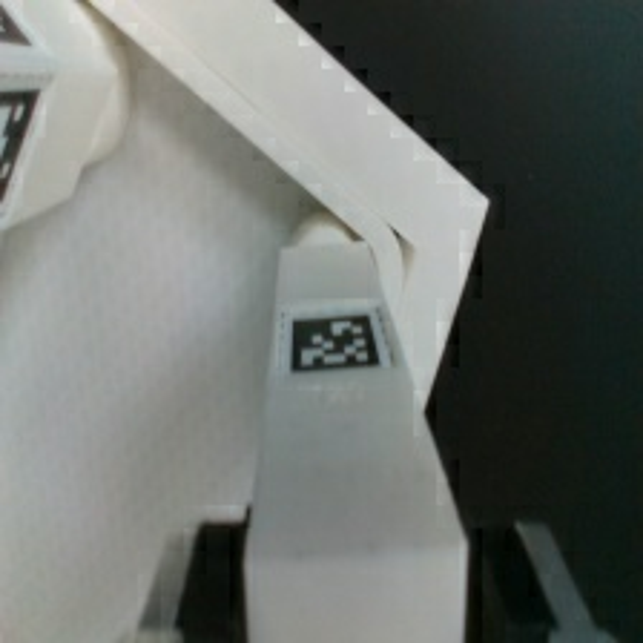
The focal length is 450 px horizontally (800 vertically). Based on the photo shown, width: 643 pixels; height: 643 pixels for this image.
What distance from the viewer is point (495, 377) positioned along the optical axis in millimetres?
208

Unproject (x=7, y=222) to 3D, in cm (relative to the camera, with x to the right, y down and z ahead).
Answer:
(-9.0, -1.5, 12.9)

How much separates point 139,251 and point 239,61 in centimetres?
6.9

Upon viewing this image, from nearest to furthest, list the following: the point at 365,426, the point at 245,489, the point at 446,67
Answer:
the point at 365,426 → the point at 446,67 → the point at 245,489

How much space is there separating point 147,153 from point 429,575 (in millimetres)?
165

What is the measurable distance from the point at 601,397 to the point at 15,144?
0.767 feet

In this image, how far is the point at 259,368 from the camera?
0.661 ft

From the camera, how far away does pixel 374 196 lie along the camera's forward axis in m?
0.166

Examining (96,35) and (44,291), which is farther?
(44,291)

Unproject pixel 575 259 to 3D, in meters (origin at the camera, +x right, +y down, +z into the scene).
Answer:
(0.111, -0.014, 0.202)

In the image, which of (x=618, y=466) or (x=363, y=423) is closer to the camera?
(x=363, y=423)

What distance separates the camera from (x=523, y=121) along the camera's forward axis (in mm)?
192

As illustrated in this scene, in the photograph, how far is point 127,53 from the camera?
0.180 m

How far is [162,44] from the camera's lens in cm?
15.4

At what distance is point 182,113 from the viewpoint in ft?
0.606

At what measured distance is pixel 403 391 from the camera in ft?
0.289

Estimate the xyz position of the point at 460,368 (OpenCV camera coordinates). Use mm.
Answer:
(61, 13, 207)

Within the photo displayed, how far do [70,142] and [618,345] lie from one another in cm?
22.9

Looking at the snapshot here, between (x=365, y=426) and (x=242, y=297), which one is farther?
(x=242, y=297)

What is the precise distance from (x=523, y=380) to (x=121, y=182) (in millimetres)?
183

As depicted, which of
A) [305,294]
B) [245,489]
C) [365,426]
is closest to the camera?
[365,426]

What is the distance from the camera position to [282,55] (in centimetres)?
15.7

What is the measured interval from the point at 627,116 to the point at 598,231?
0.096ft
